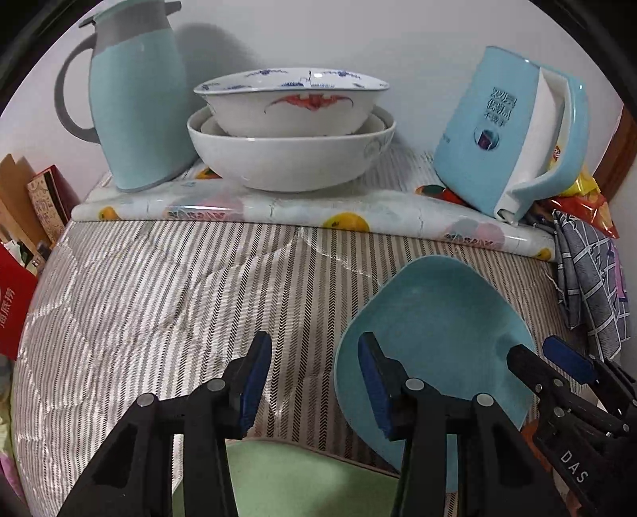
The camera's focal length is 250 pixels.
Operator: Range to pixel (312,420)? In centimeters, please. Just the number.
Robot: 12.7
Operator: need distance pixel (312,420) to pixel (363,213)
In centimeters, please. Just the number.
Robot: 15.4
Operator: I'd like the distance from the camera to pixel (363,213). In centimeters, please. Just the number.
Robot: 18.8
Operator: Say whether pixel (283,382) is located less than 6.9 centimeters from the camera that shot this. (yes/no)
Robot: no
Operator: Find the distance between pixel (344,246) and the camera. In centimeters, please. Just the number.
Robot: 19.5
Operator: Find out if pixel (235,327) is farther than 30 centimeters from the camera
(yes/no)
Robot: no
